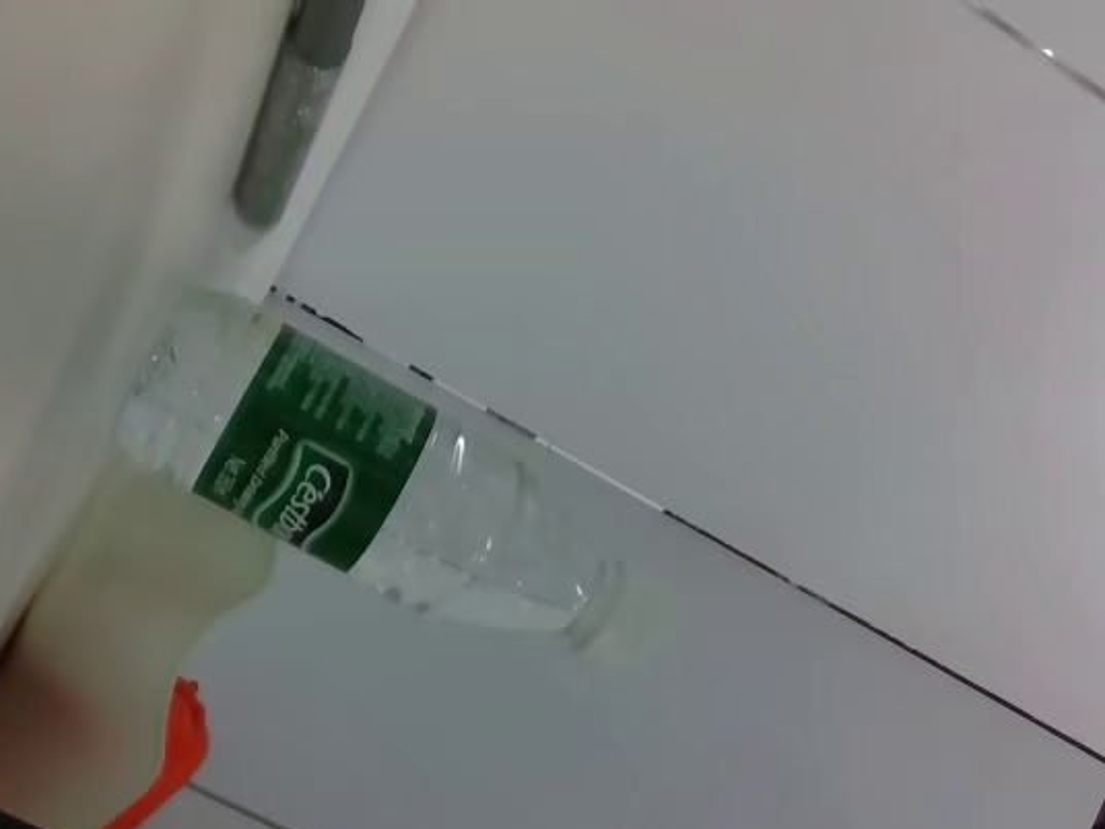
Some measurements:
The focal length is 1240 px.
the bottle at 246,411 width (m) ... 0.056
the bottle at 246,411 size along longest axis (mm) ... 159
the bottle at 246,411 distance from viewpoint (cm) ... 35.0
